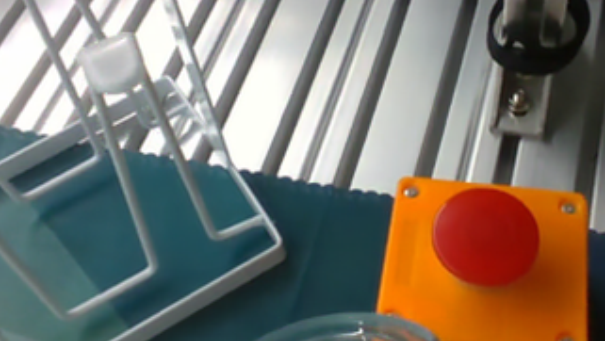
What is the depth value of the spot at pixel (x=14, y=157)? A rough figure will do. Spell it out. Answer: forty-six centimetres
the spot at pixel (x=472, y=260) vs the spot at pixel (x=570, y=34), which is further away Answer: the spot at pixel (x=570, y=34)
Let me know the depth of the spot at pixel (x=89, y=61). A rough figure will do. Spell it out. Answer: twenty-nine centimetres
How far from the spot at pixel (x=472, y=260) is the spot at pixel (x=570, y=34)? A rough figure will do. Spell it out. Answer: seventeen centimetres
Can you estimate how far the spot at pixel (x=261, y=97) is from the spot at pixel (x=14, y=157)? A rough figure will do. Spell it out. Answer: fourteen centimetres
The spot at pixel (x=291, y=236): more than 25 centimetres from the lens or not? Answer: yes
